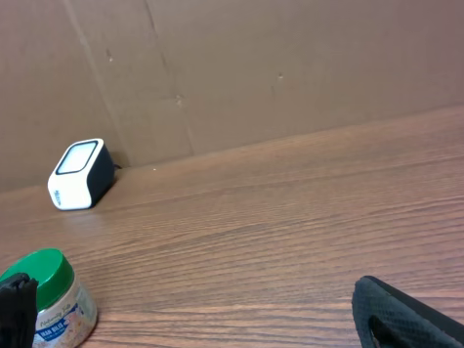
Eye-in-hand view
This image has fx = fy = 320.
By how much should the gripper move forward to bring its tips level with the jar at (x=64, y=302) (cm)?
14.1 centimetres
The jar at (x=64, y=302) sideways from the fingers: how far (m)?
0.127 metres left
